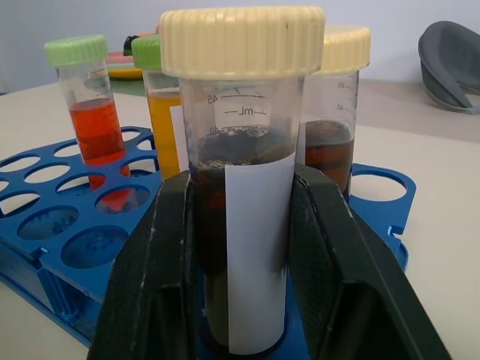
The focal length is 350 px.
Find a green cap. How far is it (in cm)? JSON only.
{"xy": [86, 48], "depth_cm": 20.0}
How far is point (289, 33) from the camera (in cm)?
6.4
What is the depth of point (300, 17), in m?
0.064
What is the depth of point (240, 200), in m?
0.074
